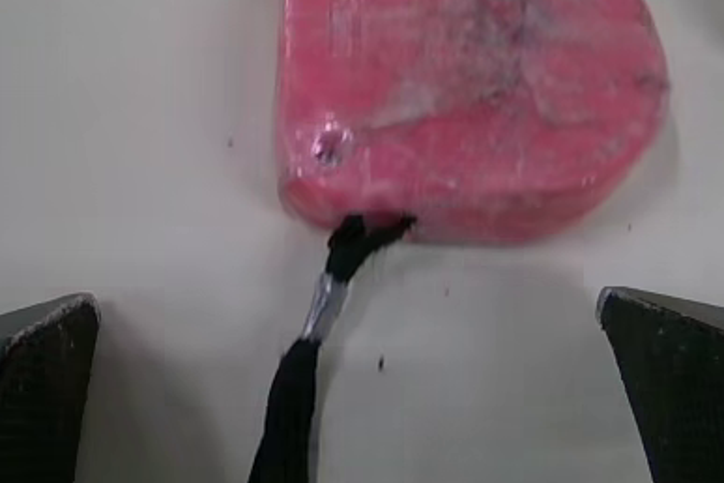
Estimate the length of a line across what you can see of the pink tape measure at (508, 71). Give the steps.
Physical size ≈ 5.7 cm
Endpoints: (277, 71), (666, 71)
Size in the image = 666 - 277 = 389 px
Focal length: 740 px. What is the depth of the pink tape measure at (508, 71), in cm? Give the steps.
Distance from the camera = focal length · physical size / size in the image = 740 · 5.7 / 389 = 10.8 cm
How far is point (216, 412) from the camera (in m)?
0.098
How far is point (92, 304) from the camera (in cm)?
9.9
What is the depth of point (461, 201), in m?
0.099
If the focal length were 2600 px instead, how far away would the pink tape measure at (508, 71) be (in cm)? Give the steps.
Distance from the camera = focal length · physical size / size in the image = 2600 · 5.7 / 389 = 38.1 cm
